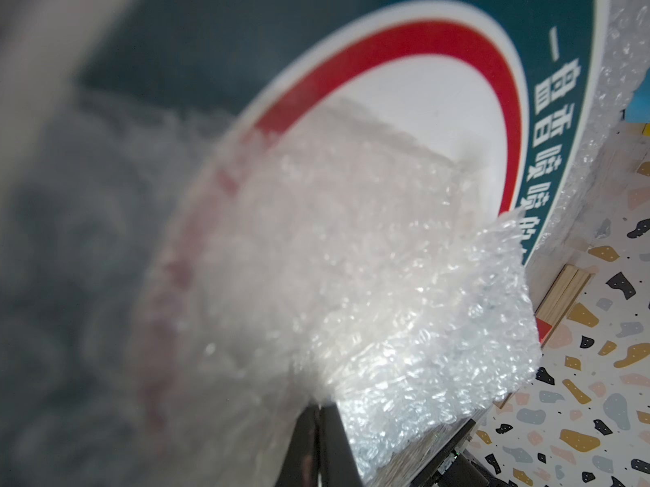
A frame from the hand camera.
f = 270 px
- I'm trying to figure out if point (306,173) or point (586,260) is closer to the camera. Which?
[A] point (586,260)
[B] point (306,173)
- [B] point (306,173)
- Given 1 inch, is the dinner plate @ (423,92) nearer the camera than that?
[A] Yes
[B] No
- [B] No
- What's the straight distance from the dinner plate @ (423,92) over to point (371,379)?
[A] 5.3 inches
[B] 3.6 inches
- [B] 3.6 inches
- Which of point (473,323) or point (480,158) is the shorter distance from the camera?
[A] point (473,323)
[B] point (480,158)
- [B] point (480,158)
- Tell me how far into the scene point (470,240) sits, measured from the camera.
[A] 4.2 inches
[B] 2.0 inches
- [A] 4.2 inches
